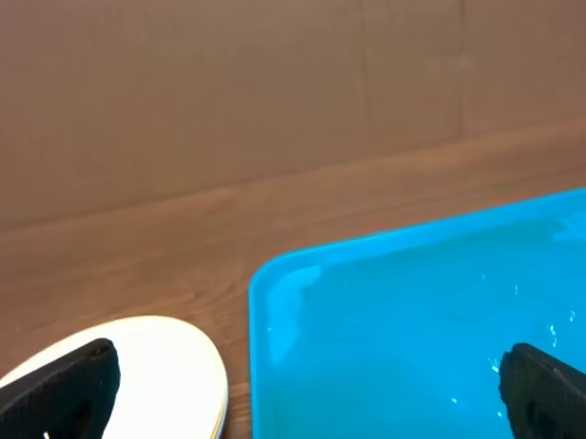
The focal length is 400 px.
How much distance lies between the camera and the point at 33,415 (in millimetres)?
69

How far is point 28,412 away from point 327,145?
570 millimetres

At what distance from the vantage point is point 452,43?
0.56 m

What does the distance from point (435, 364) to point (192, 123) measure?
0.46 m

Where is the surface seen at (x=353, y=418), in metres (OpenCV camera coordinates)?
(0.039, 0.128, 0.250)

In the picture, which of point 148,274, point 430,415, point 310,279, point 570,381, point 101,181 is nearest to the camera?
point 570,381

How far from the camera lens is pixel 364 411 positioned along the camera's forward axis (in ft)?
0.83

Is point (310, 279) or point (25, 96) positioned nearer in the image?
point (310, 279)

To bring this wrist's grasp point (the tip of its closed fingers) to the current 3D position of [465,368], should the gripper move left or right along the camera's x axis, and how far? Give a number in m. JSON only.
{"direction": "right", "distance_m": 0.114}

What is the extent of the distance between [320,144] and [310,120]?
4.1 cm

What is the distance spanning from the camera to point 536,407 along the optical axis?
0.08 meters

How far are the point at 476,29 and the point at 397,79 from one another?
0.13 metres

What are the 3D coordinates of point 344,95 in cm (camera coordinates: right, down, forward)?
(7.6, -18.1, 57.8)

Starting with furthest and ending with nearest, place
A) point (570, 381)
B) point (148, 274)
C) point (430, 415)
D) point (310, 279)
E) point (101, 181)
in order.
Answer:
point (101, 181)
point (148, 274)
point (310, 279)
point (430, 415)
point (570, 381)

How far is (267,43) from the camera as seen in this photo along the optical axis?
0.54 m

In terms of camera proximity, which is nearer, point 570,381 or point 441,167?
point 570,381

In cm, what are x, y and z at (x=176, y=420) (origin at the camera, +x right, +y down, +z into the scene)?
(-7.9, 13.6, 27.1)

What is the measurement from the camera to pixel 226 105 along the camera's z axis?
57.1 centimetres

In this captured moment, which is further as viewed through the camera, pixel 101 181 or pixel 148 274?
pixel 101 181

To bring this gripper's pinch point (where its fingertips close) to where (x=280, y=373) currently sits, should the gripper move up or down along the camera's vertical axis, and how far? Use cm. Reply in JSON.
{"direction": "down", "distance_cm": 8.0}

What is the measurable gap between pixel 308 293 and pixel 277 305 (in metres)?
0.03

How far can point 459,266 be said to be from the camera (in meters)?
0.35

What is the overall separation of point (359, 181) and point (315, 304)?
0.25m

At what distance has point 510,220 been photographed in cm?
39.6

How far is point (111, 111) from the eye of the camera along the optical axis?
56.2cm

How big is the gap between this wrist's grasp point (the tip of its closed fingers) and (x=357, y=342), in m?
0.22

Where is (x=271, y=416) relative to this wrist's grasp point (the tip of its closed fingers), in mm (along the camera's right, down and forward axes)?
(-18, 97, 167)
